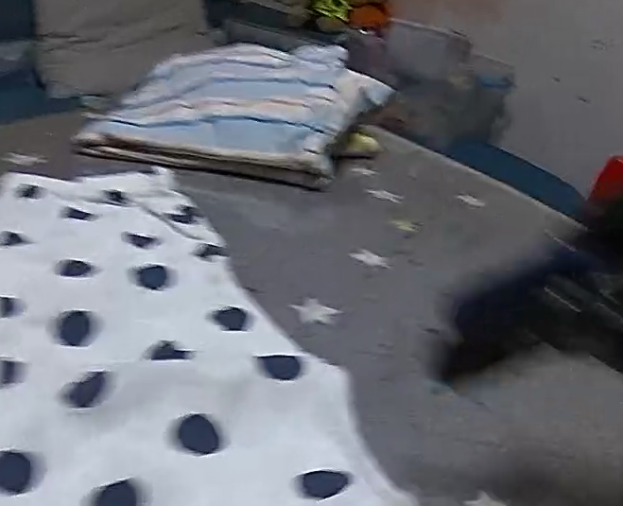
Of the surface at (x=492, y=413) and the surface at (x=271, y=82), the lower depth value goes to the surface at (x=492, y=413).
From the viewpoint of this photo, the surface at (x=141, y=471) is 0.241 m away.
The surface at (x=217, y=468) lies at roughly 0.250 m from the camera.
The camera sees the surface at (x=285, y=19) at a depth of 2.306 m.
